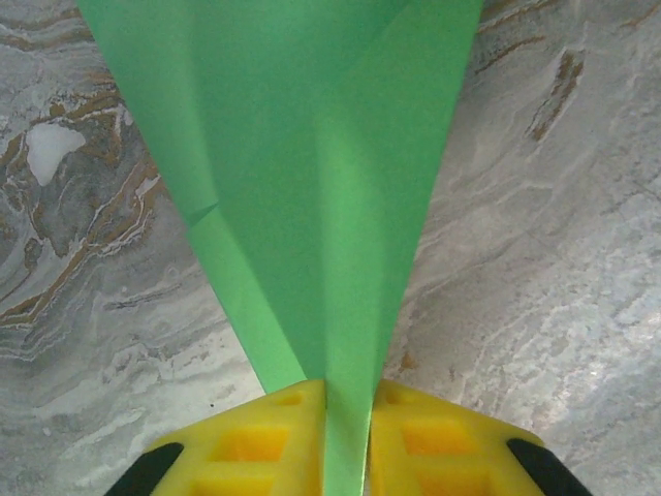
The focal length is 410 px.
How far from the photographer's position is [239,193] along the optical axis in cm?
11.3

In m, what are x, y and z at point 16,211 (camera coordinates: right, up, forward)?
(-0.104, 0.012, 0.130)

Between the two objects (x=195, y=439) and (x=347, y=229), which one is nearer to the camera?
(x=195, y=439)

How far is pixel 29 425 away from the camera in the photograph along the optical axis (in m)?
0.129

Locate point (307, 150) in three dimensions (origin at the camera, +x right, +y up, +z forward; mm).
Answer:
(-7, 26, 107)

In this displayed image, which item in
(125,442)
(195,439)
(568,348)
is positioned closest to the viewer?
(195,439)

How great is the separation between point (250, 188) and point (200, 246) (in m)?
0.023

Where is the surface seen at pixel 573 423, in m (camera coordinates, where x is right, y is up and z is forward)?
(0.059, -0.043, 0.100)

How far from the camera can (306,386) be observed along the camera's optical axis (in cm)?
8.5

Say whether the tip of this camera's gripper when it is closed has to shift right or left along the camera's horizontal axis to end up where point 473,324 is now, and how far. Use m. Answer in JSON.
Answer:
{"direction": "right", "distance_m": 0.034}

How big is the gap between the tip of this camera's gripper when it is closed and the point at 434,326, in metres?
0.032

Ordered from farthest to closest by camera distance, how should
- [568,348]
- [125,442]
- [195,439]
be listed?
[125,442], [568,348], [195,439]

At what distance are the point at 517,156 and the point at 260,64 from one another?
0.240 ft

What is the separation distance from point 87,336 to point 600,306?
0.478ft

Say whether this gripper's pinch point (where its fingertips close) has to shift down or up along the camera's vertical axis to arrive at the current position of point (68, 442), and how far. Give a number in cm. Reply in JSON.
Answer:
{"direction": "down", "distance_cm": 2.6}

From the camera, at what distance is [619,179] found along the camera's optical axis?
0.322 feet

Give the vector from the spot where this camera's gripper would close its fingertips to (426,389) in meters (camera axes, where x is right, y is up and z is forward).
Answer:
(0.022, -0.002, 0.013)

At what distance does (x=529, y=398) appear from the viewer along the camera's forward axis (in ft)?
0.333

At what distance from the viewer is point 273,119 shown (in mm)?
112

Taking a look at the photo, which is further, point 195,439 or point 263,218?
point 263,218

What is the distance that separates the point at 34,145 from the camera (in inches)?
5.09

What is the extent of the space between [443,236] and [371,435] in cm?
5.5

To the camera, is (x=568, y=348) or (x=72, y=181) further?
(x=72, y=181)

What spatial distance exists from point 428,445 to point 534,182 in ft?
0.225

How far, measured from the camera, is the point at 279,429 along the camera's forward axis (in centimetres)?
7.0

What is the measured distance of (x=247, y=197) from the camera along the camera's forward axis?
11.2 centimetres

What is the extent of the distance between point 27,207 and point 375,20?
0.399 feet
